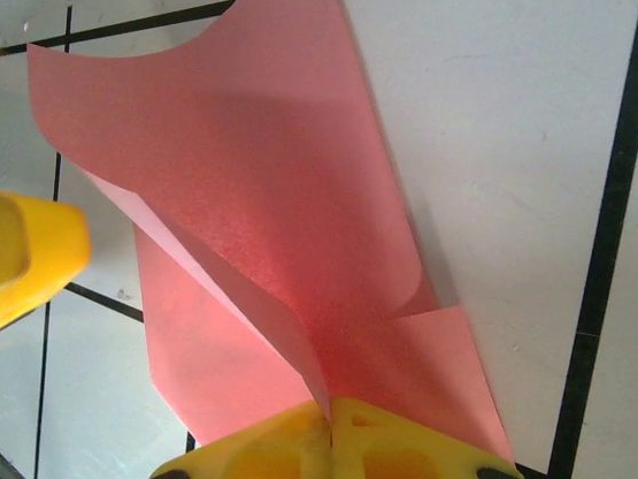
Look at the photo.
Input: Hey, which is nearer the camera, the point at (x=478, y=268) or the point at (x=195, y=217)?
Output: the point at (x=478, y=268)
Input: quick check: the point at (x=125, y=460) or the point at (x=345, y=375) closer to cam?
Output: the point at (x=345, y=375)
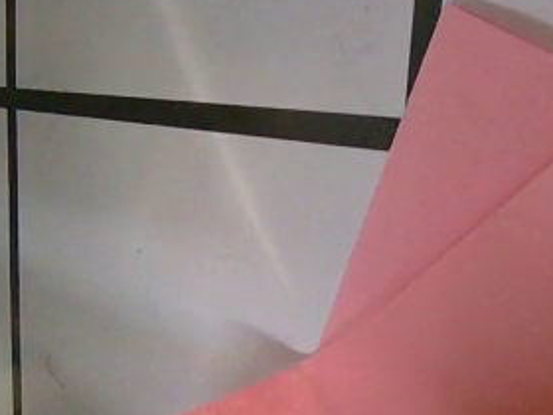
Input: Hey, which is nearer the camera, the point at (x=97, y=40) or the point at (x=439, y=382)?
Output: the point at (x=439, y=382)
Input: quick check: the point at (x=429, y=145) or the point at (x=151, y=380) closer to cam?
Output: the point at (x=429, y=145)
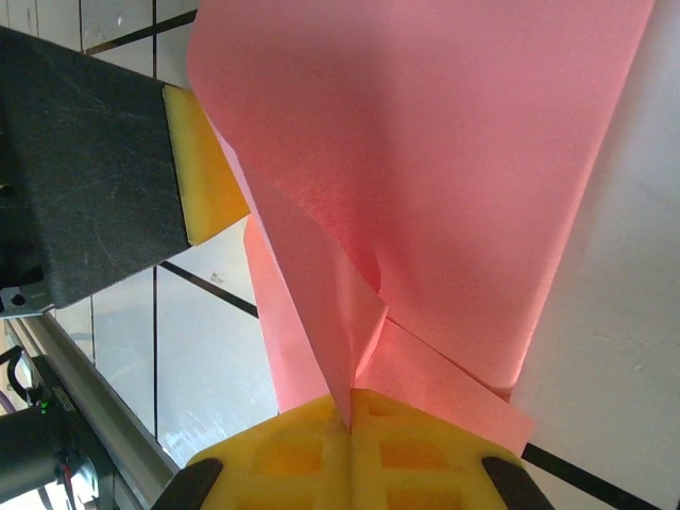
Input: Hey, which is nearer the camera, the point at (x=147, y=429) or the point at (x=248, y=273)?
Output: the point at (x=248, y=273)
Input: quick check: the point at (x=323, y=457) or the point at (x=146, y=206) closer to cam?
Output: the point at (x=323, y=457)
